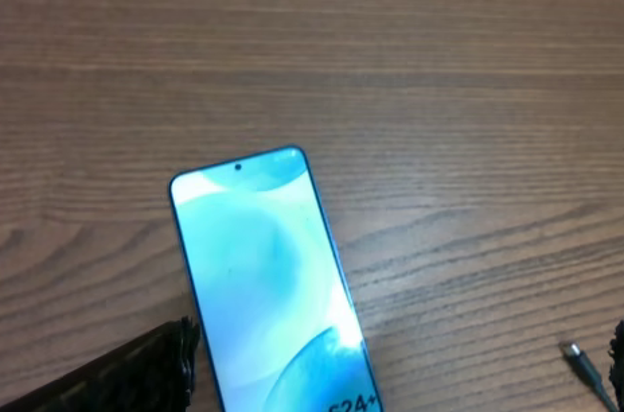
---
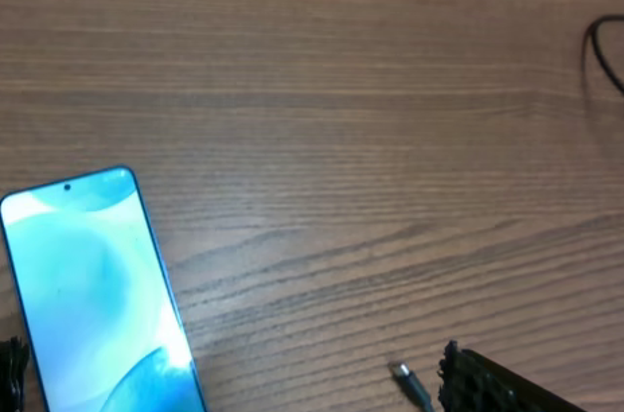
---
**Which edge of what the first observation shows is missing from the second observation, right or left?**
left

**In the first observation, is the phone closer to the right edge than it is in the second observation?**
yes

